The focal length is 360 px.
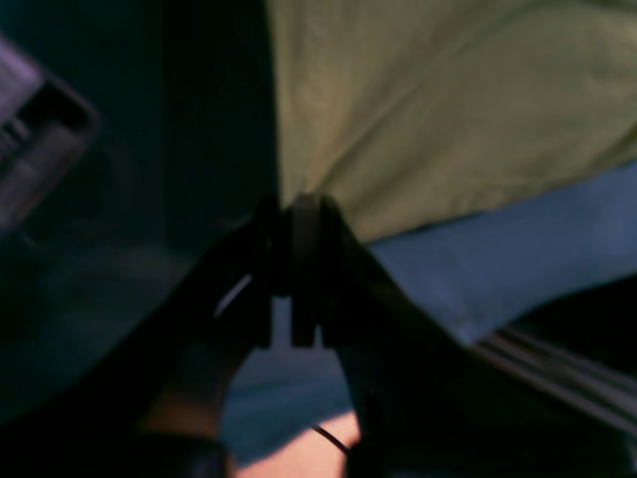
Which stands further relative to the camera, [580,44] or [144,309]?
[580,44]

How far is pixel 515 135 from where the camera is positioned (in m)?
0.18

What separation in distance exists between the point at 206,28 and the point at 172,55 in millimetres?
14

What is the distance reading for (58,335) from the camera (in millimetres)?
112

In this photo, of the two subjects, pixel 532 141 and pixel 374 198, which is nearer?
pixel 374 198

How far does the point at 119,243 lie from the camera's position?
115mm

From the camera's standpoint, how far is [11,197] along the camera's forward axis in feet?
0.29

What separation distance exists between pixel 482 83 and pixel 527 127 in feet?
0.12

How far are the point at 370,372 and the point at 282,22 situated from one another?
0.11 m

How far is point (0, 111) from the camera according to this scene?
0.08 meters

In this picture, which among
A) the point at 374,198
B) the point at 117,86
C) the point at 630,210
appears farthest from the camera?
the point at 630,210

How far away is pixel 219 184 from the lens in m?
0.12

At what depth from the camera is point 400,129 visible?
0.485 feet

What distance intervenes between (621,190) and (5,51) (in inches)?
12.09

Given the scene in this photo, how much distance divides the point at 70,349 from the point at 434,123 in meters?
0.16

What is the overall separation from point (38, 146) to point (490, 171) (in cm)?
17.9

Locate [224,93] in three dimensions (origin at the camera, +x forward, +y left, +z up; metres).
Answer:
(0.120, 0.032, 0.049)

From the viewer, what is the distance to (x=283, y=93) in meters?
0.12

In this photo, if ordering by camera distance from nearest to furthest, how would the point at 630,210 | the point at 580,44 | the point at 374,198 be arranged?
1. the point at 374,198
2. the point at 580,44
3. the point at 630,210

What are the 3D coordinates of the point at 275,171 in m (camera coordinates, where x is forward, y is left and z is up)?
(0.132, 0.016, 0.025)

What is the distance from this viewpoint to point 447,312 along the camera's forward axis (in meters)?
0.19

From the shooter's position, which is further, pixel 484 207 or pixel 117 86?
pixel 484 207

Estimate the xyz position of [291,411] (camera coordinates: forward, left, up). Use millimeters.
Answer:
(157, 12, -76)
